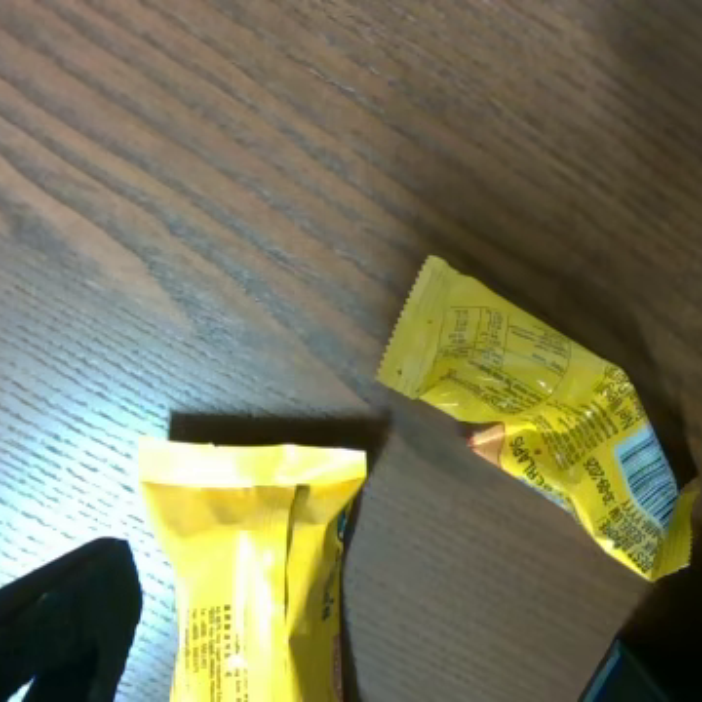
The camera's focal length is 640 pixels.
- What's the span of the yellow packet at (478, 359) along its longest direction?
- 10.1 cm
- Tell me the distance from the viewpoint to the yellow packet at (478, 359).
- 16.5 cm
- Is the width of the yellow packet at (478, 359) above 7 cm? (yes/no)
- no
